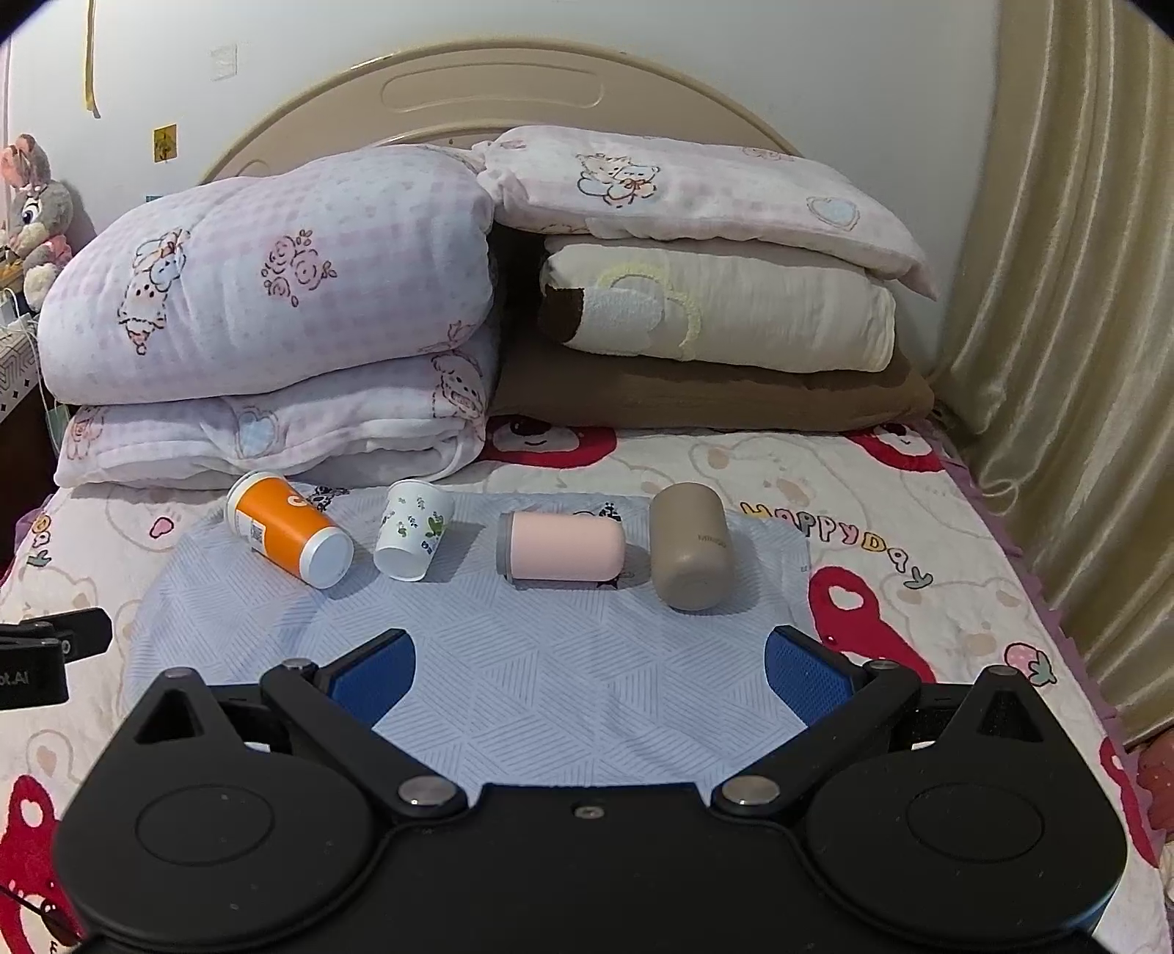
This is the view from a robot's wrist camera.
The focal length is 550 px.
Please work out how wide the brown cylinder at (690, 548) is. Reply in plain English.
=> roughly 7.5 centimetres
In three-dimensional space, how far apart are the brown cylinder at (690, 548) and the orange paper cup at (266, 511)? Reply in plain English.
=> Roughly 40.0 centimetres in a straight line.
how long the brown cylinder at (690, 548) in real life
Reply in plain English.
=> My estimate is 12.1 centimetres.
